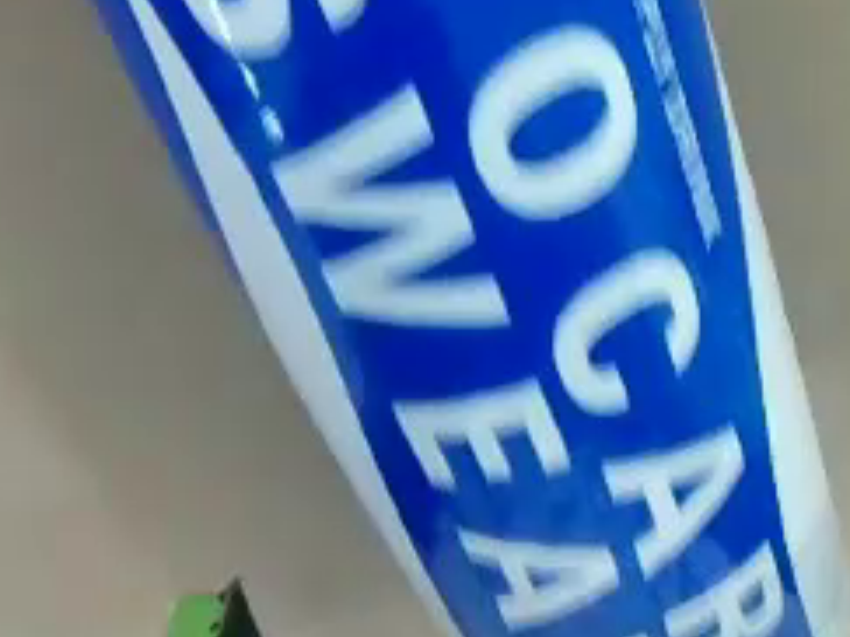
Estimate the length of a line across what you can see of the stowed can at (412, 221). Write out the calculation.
Actual size ≈ 4.5 cm
Opposite edges: (241, 279), (728, 116)
Size in the image = √((728 − 241)² + (279 − 116)²) = 514 px
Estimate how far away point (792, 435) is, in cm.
12.9
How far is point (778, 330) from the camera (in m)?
0.12
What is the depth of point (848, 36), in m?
0.16
